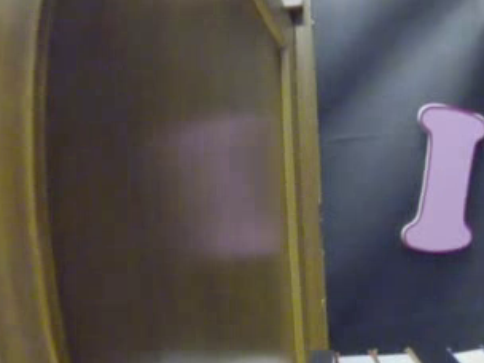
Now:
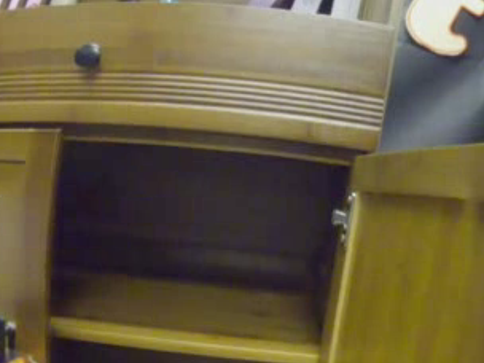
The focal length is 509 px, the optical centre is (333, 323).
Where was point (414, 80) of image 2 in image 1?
[404, 11]
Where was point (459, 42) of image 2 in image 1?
out of view
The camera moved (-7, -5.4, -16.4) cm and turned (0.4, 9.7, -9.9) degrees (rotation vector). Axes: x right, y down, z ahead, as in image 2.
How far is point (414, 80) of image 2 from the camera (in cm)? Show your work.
Match in image 1: (404, 11)
Lens distortion: too large to triangulate
Depth by eye ≈ 105.6 cm
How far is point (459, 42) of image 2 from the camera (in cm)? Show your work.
Match in image 1: out of view, so can't triangulate
Depth by eye ≈ 107.4 cm
